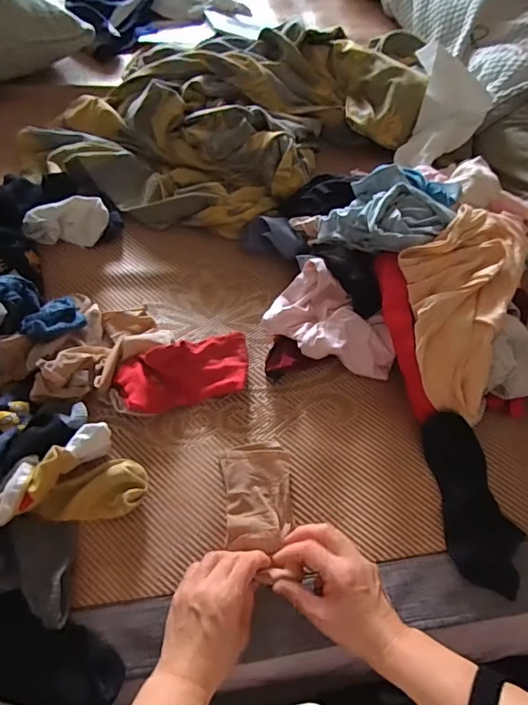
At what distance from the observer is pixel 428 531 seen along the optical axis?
21.05 inches

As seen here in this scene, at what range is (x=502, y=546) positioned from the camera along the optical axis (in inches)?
20.33

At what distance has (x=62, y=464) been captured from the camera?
0.504 meters

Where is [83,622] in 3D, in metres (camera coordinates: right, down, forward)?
(-0.183, 0.273, 0.478)

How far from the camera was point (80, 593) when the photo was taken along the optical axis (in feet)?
1.594

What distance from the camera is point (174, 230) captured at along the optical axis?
29.24 inches

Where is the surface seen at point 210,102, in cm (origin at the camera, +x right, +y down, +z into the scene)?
(-9.2, -43.5, 82.0)

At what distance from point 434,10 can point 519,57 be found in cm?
26.7

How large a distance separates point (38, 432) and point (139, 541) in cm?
16.3

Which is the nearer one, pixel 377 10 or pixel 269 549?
pixel 269 549

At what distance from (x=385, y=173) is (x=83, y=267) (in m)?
0.458

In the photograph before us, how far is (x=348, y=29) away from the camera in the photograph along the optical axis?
1138mm

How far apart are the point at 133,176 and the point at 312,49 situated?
0.433 meters

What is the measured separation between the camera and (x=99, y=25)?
39.05 inches

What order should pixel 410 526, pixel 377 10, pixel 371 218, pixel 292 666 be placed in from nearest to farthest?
1. pixel 292 666
2. pixel 410 526
3. pixel 371 218
4. pixel 377 10

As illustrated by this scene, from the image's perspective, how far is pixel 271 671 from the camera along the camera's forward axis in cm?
47.1

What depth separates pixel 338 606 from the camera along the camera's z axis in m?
0.442

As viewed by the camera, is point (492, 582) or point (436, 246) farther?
point (436, 246)

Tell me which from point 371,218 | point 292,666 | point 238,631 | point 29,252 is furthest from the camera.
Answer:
point 29,252

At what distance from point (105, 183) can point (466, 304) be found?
592 mm

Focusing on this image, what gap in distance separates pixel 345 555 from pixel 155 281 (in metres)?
0.457

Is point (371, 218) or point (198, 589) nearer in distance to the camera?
point (198, 589)

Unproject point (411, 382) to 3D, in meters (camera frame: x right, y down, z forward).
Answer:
(0.186, 0.037, 0.593)
